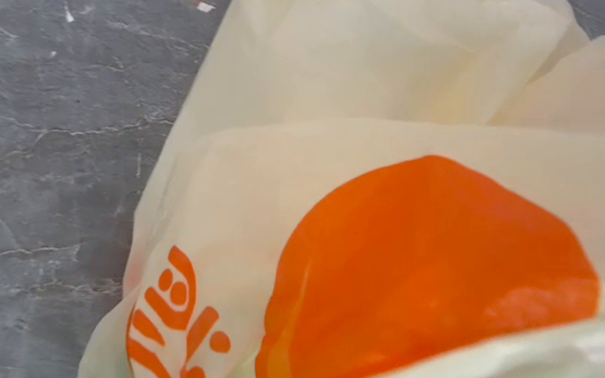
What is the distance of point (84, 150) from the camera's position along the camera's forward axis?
0.169 m

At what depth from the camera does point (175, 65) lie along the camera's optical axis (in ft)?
0.625

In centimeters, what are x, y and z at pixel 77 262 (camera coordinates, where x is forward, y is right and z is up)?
(16.2, -8.5, -2.6)

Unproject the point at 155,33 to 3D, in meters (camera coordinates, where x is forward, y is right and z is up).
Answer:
(0.189, -0.062, 0.062)

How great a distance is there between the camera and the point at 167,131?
184 mm

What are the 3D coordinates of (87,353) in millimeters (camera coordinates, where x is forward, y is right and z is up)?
(157, -78, -56)

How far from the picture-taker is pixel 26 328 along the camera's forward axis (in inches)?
5.94

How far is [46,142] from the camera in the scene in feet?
0.536

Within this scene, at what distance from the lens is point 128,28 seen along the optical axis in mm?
184

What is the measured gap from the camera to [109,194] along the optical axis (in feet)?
0.561

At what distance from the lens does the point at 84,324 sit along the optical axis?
160 mm

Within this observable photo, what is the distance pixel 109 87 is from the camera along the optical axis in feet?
0.581
